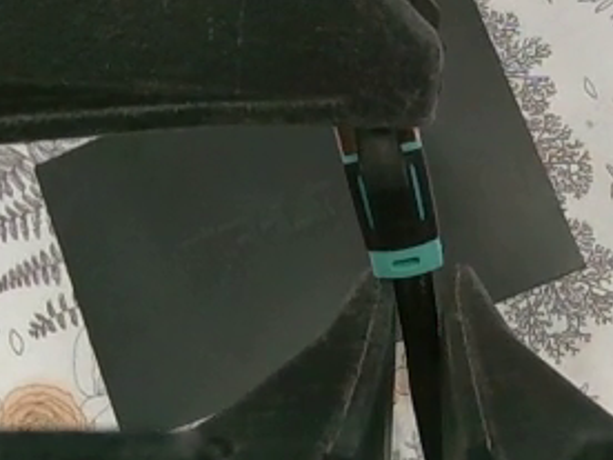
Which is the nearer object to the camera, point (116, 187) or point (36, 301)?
point (116, 187)

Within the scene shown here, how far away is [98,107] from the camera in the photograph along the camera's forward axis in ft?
0.35

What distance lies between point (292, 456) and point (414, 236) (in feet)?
0.20

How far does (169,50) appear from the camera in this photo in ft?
0.35

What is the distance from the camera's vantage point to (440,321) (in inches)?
5.27

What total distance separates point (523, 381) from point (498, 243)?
0.18m

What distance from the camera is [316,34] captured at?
4.25 inches

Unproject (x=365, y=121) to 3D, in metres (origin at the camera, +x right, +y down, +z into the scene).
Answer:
(0.008, -0.014, 0.115)

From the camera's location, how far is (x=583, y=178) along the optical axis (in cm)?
28.3

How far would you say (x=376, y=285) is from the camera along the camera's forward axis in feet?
0.44

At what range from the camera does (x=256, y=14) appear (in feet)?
0.35

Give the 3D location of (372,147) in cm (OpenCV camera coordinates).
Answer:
(0.9, -1.2, 12.2)

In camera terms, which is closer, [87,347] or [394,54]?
[394,54]

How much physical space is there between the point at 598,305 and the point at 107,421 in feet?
0.58

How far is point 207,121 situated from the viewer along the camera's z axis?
0.367 feet

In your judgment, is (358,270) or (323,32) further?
(358,270)

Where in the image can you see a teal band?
[407, 263]
